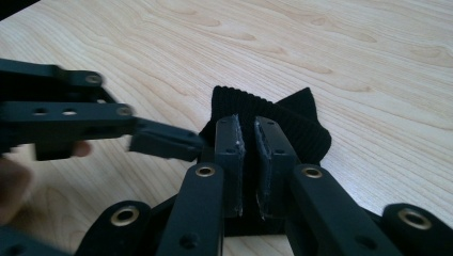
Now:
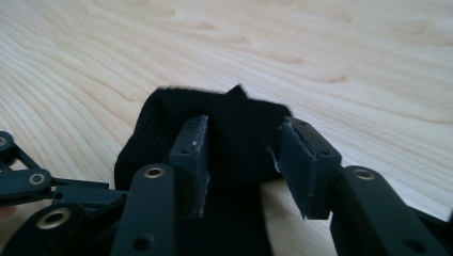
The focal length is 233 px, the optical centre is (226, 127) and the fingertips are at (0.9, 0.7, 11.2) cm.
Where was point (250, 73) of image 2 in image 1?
[288, 79]
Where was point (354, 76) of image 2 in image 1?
[377, 88]
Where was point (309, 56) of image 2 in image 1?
[339, 68]
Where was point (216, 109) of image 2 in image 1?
[265, 109]
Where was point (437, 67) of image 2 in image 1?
[448, 85]
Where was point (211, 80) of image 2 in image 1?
[254, 83]
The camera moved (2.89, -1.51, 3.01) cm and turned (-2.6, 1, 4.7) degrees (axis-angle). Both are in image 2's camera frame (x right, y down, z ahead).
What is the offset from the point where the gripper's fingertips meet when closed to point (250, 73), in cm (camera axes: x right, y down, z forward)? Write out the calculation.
In image 1: (288, 79)
Lens distortion: small
Corrected for the turn = (288, 79) rotated by (2.6, -1, -4.7) degrees = (280, 63)
Parallax in x = 280 − 250 = 30 px
Pixels from centre = 280 − 226 = 54 px
Depth = (focal length × move right − pixels from centre × move ahead) / parallax = (233 × 2.89 − 54 × 3.01) / 30 = (673.37 − 162.54) / 30 = 510.83 / 30 = 17.0 cm
Right of the camera = (x − centre x) × depth / focal length = (250 − 226) × 17.0 / 233 = 1.8 cm
Down from the camera = (y − centre y) × depth / focal length = (73 − 127) × 17.0 / 233 = -3.9 cm
From the fingertips = (right, down, depth) − fingertips = (1.8, -3.9, 17.0) − (0.9, 0.7, 11.2) = (0.9, -4.6, 5.8) cm
Between the fingers? no
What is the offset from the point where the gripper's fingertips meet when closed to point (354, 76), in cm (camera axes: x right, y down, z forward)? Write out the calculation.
In image 1: (377, 88)
Lens distortion: small
Corrected for the turn = (377, 88) rotated by (2.6, -1, -4.7) degrees = (369, 65)
Parallax in x = 369 − 354 = 15 px
Pixels from centre = 369 − 226 = 143 px
Depth = (focal length × move right − pixels from centre × move ahead) / parallax = (233 × 2.89 − 143 × 3.01) / 15 = (673.37 − 430.43) / 15 = 242.94 / 15 = 16.2 cm
Right of the camera = (x − centre x) × depth / focal length = (354 − 226) × 16.2 / 233 = 8.9 cm
Down from the camera = (y − centre y) × depth / focal length = (76 − 127) × 16.2 / 233 = -3.5 cm
From the fingertips = (right, down, depth) − fingertips = (8.9, -3.5, 16.2) − (0.9, 0.7, 11.2) = (8.0, -4.2, 5.0) cm
Between the fingers? no
